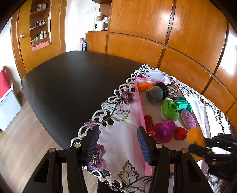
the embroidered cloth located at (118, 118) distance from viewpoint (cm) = 21.8
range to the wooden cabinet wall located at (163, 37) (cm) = 36.8
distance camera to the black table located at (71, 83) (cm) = 30.1
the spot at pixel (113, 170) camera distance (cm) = 13.7
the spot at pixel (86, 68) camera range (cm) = 39.3
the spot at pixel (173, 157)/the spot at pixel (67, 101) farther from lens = spot at pixel (67, 101)
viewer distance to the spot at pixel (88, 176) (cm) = 55.8
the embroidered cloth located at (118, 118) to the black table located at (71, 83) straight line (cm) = 22.4
